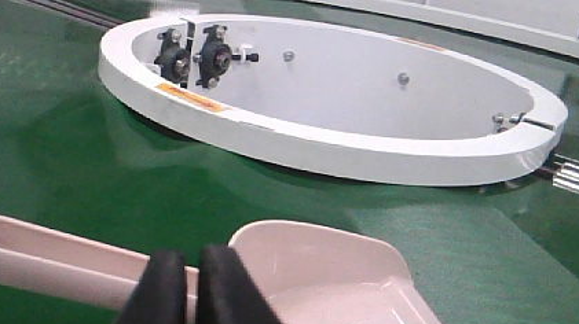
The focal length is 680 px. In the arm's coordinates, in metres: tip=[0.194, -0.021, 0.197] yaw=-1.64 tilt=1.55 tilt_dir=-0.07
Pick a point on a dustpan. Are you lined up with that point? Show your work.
Dustpan: pixel (348, 298)
Where the gripper would land if lowered vertically: (193, 293)
Error right in the image ~ 0.128 m
Error up in the image ~ 0.262 m
Image right, in the arm's axes = (cos(yaw), sin(yaw)) = (cos(-1.64), sin(-1.64)) = (-0.069, -0.998)
Image up, in the arm's axes = (-sin(yaw), cos(yaw)) = (0.998, -0.069)
Move = error right * image right + error up * image up = 0.128 * (-0.069, -0.998) + 0.262 * (0.998, -0.069) = (0.253, -0.146) m
Goal = tip + move = (0.194, -0.021) + (0.253, -0.146) = (0.447, -0.167) m
Distance to move = sqrt(0.253**2 + (-0.146)**2) = 0.292 m
Lined up (within 0.02 m)? 0.292 >= 0.02, so no
